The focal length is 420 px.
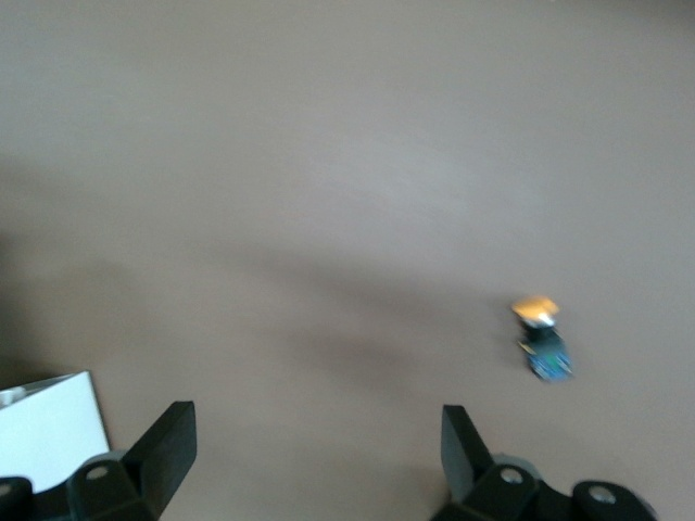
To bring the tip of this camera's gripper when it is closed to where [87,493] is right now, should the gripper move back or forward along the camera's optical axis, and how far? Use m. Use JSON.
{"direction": "back", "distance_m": 0.064}

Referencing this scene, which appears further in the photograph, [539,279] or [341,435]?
[341,435]

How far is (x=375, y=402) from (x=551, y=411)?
0.195 meters

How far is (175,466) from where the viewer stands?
13.3cm

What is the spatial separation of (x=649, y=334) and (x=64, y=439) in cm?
66.5

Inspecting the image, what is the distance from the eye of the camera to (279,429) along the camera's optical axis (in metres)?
0.500

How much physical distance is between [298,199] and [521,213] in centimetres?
24.3

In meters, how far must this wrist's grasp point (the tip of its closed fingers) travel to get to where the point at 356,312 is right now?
0.313

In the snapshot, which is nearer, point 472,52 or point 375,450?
point 472,52

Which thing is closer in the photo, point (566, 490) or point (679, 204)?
point (679, 204)

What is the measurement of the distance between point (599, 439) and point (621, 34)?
0.425 m

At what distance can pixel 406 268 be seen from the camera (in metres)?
0.465

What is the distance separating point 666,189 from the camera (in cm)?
42.6

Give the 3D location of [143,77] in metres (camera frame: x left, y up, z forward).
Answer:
(0.236, 0.211, 0.476)

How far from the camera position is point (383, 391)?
1.578ft

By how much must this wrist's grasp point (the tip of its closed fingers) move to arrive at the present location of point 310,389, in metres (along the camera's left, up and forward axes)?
(0.036, -0.089, 0.327)

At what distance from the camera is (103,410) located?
524 mm

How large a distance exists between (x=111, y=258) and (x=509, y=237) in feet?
1.516

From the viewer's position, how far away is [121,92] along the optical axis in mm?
481

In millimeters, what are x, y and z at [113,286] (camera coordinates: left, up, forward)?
(287, -29, 506)

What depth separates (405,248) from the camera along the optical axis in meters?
0.463

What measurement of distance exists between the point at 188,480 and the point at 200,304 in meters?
0.225

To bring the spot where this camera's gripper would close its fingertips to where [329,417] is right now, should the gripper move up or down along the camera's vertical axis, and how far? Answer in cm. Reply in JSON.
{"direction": "down", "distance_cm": 12.2}

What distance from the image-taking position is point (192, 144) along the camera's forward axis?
478mm

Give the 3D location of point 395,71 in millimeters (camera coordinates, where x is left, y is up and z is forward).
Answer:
(-48, 203, 445)
